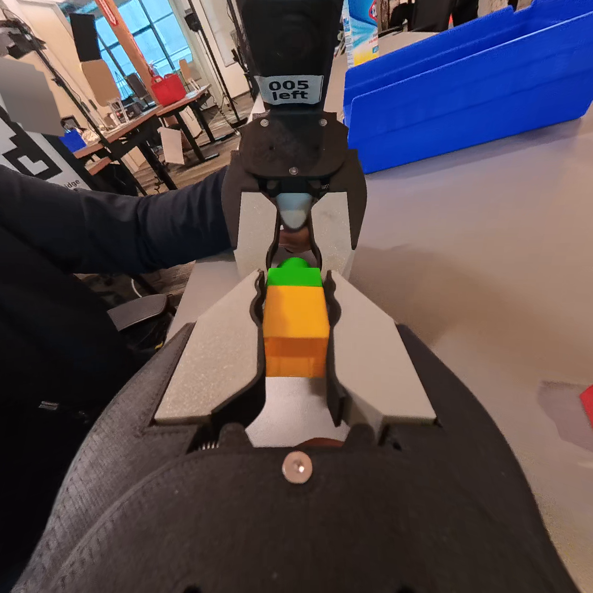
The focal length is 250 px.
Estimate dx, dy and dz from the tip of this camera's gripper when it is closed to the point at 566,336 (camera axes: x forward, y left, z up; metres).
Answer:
(0.007, -0.173, -0.040)

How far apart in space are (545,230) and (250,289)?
0.867 feet

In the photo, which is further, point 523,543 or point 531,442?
point 531,442

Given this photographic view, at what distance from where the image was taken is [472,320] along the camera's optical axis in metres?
0.185

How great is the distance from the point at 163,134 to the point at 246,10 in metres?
4.419

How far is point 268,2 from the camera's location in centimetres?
9.8

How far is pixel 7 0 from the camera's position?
3.284 m

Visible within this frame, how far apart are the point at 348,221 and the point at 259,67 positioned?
3.78 inches

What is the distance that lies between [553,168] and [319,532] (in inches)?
15.36

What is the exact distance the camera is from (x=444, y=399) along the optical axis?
0.067 metres

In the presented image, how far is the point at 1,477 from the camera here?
0.232m

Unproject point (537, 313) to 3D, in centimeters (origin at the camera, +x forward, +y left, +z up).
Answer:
(17.4, -16.9, -1.2)

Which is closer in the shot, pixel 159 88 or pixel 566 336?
pixel 566 336

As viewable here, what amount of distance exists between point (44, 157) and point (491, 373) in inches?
37.16

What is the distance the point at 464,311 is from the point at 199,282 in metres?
0.294

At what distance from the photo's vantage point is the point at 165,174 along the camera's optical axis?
273.5 cm

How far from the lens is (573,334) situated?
159 millimetres

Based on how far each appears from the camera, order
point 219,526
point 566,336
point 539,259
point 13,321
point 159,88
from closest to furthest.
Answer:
point 219,526 < point 566,336 < point 539,259 < point 13,321 < point 159,88

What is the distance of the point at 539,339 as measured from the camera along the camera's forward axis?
16.3cm

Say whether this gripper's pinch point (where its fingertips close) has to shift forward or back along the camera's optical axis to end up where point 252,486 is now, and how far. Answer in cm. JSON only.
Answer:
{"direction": "back", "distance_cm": 10.6}

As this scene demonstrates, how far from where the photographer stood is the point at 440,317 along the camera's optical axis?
19.5 cm

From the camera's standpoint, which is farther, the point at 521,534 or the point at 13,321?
the point at 13,321

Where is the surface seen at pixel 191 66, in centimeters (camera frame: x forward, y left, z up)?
(487.7, 206.1, 451.3)

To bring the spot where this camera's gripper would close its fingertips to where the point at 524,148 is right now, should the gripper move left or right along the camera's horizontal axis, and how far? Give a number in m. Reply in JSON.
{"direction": "right", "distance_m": 0.277}

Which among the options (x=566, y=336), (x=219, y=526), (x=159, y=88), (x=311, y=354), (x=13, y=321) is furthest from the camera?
(x=159, y=88)

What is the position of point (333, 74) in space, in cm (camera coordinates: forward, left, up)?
(102.1, -15.0, 91.2)

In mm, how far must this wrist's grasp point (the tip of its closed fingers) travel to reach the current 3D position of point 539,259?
202
